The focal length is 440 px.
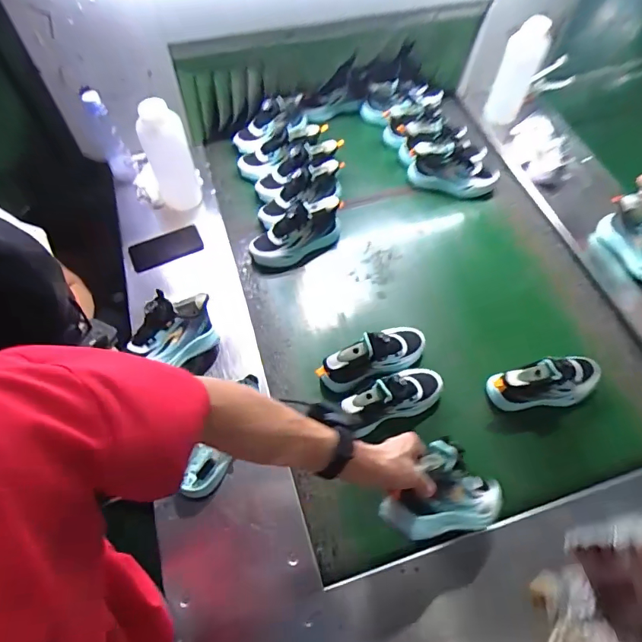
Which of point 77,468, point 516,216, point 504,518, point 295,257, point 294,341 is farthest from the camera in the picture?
point 516,216

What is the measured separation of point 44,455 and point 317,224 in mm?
857

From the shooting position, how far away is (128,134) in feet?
3.636

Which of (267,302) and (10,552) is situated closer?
(10,552)

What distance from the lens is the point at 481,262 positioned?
107.4 cm

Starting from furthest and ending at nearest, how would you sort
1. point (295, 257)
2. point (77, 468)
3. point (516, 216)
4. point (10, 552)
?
point (516, 216) > point (295, 257) > point (77, 468) > point (10, 552)

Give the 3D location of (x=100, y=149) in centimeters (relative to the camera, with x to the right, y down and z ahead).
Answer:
(-54.7, -42.6, 108.6)

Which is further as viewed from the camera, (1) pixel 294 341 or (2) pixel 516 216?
(2) pixel 516 216

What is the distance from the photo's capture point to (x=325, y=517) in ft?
2.554

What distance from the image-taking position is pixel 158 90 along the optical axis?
1.049m

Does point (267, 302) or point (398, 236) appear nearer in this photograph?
point (267, 302)

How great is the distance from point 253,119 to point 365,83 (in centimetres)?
33.5

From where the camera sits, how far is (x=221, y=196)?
1.111 metres

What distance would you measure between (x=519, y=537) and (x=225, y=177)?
1.063 m

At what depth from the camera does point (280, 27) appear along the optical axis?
3.342ft

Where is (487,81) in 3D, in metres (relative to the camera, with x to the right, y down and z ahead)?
(0.491, -0.705, 1.286)

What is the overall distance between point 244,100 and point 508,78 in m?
0.725

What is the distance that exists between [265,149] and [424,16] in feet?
1.662

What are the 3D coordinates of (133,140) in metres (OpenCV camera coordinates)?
(-0.485, -0.467, 1.131)

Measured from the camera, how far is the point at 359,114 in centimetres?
131.4

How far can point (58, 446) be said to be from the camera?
214 millimetres

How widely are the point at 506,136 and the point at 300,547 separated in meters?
1.165

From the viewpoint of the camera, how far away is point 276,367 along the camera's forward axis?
0.933 meters
